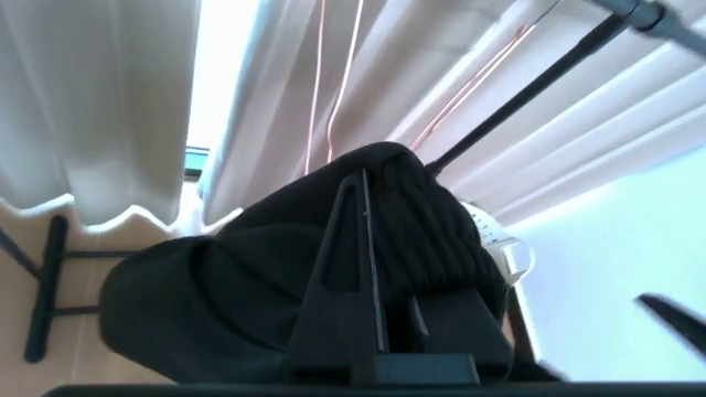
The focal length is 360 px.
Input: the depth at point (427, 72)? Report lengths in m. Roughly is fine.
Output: about 0.72m
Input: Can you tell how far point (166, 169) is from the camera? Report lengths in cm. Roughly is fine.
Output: about 94cm
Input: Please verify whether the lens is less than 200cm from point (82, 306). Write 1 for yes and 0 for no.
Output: 1
